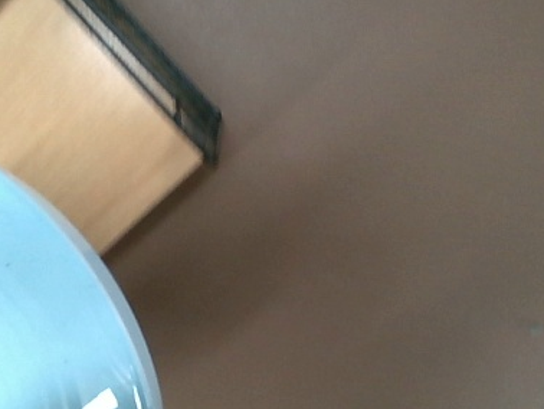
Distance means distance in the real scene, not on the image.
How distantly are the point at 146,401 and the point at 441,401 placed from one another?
50.4 centimetres

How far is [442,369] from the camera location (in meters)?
0.58

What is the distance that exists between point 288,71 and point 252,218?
5.27 inches

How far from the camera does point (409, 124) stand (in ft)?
1.69

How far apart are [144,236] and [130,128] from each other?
0.654ft

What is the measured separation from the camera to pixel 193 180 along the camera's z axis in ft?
1.68

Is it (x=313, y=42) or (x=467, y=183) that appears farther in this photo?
(x=467, y=183)

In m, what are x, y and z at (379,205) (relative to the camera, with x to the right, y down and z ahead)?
(0.097, 0.002, 0.531)

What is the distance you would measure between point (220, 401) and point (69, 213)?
305mm

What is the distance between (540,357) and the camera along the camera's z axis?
582 mm

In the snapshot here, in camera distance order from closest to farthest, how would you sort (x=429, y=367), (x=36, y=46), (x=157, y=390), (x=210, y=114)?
(x=157, y=390)
(x=36, y=46)
(x=210, y=114)
(x=429, y=367)

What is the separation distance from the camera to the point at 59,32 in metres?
0.32

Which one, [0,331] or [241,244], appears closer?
[0,331]

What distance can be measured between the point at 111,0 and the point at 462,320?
1.444 feet

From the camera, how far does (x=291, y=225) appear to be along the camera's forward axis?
0.53 metres

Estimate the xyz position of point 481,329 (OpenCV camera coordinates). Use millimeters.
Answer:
(205, 124, 569)

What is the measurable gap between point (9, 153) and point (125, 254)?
202mm

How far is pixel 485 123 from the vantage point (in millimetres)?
521

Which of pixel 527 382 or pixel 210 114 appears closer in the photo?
pixel 210 114

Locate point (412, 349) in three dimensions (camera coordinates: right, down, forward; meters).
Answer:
(0.139, 0.146, 0.569)

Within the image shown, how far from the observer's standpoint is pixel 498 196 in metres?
0.54

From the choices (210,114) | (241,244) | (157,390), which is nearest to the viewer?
(157,390)

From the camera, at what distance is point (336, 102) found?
1.661 ft
